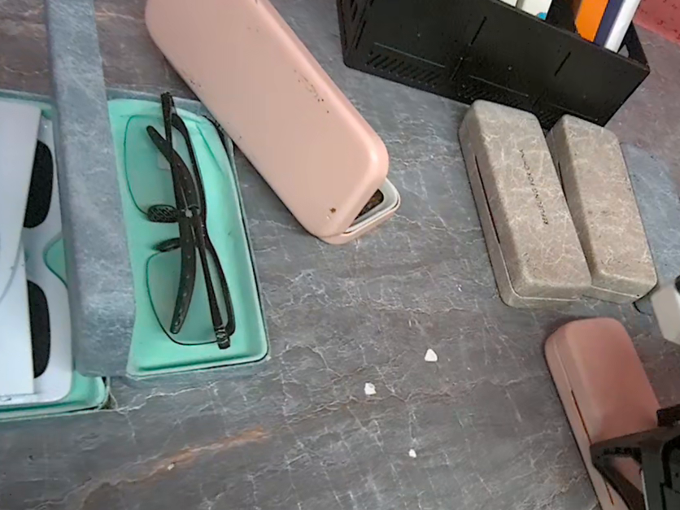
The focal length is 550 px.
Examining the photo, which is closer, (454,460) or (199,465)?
(199,465)

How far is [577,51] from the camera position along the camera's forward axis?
45.0 centimetres

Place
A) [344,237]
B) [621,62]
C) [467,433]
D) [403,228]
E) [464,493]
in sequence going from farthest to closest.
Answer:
[621,62] > [403,228] > [344,237] > [467,433] > [464,493]

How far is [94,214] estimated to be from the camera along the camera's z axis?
0.241 m

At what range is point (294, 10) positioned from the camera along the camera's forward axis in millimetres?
481

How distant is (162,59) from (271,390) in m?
0.218

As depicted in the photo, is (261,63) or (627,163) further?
(627,163)

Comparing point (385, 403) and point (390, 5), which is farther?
point (390, 5)

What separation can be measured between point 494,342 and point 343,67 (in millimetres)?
235

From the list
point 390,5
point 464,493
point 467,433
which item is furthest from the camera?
point 390,5

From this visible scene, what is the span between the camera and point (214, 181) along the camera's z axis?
36.9 cm

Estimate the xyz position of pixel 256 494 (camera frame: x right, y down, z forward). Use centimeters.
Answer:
(-3.9, 11.2, 28.0)

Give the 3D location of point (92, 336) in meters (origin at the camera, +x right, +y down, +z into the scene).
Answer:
(-0.088, 0.031, 0.237)

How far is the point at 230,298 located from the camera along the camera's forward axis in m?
0.326

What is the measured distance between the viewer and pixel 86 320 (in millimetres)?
229

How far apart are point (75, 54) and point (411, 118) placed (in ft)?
0.808

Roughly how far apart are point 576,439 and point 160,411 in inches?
9.99

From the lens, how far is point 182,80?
16.05 inches

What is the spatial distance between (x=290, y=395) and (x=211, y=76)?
0.180 m

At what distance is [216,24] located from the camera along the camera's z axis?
1.174ft

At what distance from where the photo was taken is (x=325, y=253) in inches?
14.50

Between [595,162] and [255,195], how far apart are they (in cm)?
28.7

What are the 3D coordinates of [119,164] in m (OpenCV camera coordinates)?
(-0.110, -0.041, 0.350)
